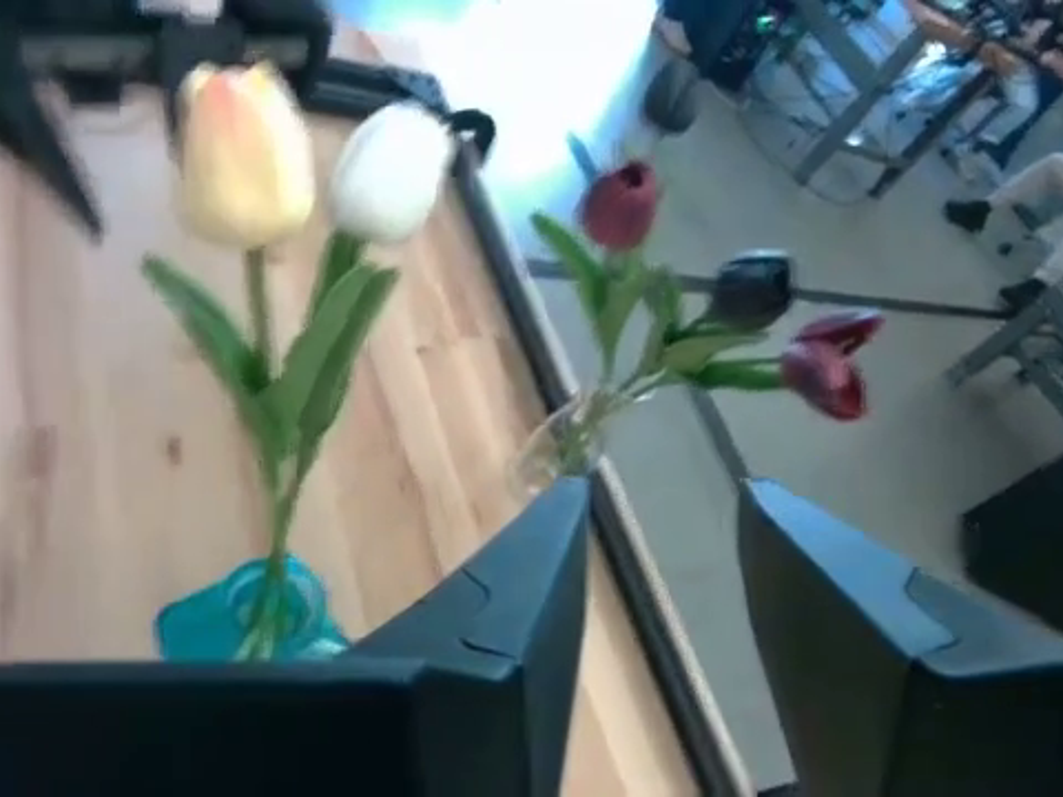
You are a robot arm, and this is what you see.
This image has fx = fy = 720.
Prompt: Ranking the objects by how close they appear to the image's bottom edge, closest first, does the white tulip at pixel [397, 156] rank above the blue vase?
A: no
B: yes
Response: A

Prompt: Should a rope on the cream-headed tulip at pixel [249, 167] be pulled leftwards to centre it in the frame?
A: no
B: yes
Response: A

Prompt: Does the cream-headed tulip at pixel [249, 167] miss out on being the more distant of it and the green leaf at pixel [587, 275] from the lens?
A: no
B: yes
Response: B

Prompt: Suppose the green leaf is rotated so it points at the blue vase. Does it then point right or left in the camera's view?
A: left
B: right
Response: A

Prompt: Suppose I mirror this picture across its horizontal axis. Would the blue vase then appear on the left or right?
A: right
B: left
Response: B

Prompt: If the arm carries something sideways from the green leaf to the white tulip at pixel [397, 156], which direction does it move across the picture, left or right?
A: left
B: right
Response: A

